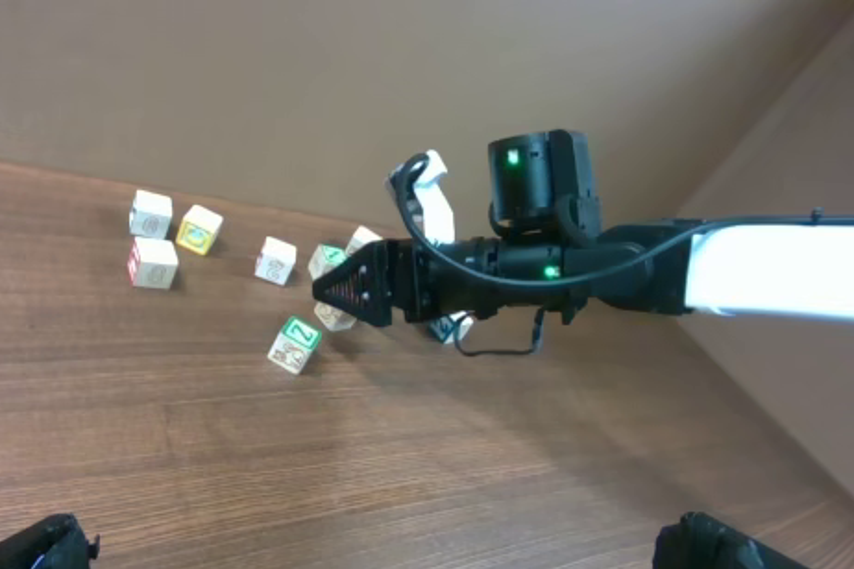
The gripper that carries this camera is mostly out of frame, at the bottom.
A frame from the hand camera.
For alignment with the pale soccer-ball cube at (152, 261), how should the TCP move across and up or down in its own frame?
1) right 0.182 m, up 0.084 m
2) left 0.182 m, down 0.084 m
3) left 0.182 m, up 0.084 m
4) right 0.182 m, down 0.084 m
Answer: 2
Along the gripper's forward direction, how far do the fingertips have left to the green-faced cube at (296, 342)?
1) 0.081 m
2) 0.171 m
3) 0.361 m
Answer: 3
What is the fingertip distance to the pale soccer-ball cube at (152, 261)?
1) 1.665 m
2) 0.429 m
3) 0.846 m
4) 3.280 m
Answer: 2
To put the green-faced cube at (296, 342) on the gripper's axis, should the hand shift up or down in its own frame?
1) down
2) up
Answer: 1
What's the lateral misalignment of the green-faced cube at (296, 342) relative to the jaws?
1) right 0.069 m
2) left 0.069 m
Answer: 2
